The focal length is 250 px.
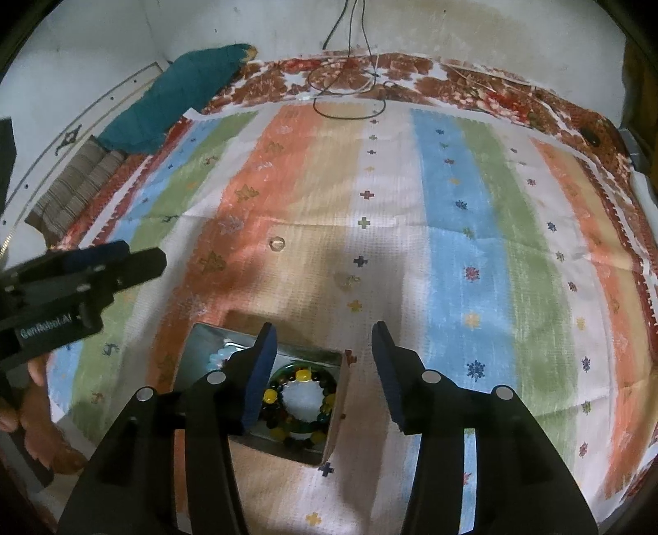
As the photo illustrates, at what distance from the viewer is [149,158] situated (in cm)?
51.8

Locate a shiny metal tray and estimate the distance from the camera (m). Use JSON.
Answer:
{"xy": [198, 346], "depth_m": 0.207}

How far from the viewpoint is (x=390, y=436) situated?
0.19 m

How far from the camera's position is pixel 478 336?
0.753 ft

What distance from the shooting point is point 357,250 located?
0.30m

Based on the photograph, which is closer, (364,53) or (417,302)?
(417,302)

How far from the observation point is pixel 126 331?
0.26 m

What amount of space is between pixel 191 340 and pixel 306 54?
97.9cm

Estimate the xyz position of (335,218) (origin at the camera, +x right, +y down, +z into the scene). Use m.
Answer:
(0.010, -0.068, 0.331)

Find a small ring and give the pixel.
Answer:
(276,244)

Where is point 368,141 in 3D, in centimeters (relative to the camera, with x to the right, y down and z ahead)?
(7.5, -23.6, 42.2)

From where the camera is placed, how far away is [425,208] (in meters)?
0.32

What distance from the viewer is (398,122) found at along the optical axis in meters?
0.46

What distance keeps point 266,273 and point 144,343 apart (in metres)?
0.19

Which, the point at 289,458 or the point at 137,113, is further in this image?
the point at 137,113

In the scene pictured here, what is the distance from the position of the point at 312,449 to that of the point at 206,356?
0.444 ft

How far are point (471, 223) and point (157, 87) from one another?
1005mm

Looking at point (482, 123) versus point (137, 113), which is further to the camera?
point (137, 113)

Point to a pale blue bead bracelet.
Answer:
(218, 358)

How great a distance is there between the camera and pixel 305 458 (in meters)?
0.16
